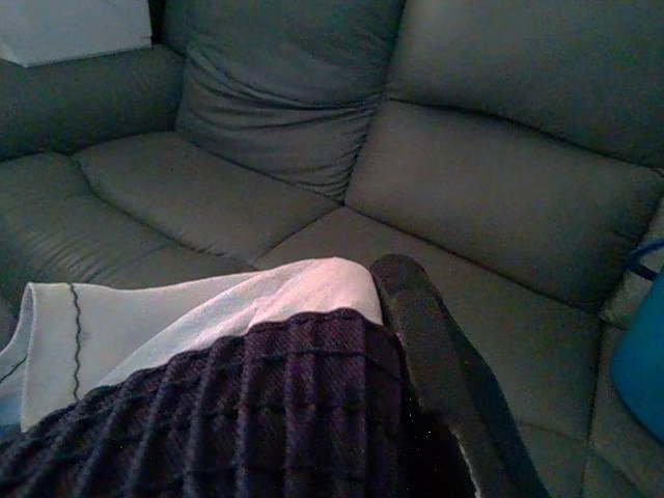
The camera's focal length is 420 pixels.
Q1. Point [547, 217] vs point [116, 148], which is nearer the lens?
A1. Point [547, 217].

Q2. I need to know which is nearer the camera, point [255, 122] or point [496, 28].
A2. Point [496, 28].

Q3. Camera-to-point [165, 128] range (centimeters)?
A3. 100.9 centimeters.

Q4. Give an estimate of the distance between point [165, 128] and point [351, 137]. Measure in centimeters.
A4. 47.5 centimeters.

Q5. Is distance camera to point [351, 137] smaller than 100 centimeters?
A5. Yes.

Q6. Please tell me the depth of point [163, 82] as seen from the camera. Measure in centimeters.
A6. 97.5 centimeters.

